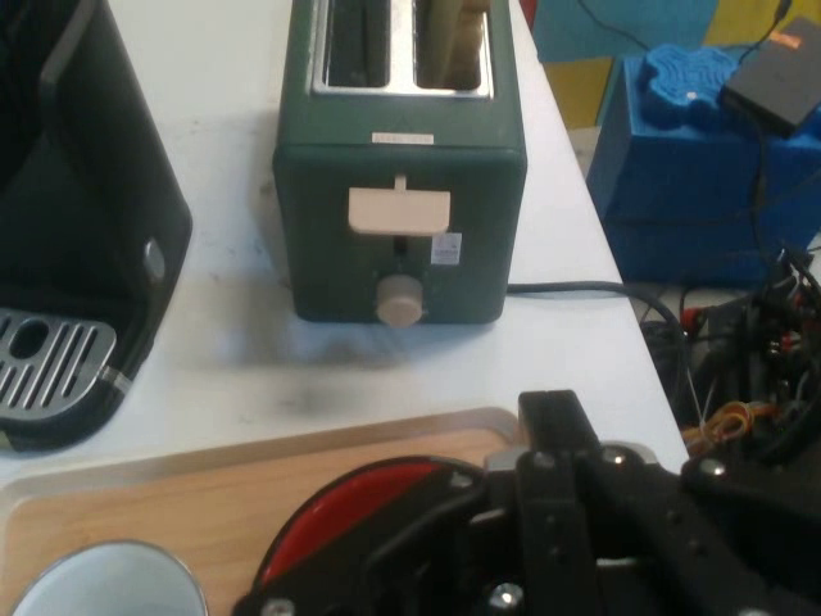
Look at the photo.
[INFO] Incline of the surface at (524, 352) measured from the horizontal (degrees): 0
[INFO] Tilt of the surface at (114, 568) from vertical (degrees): 26
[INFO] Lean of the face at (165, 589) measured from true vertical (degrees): 22
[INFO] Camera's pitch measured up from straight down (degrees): 35
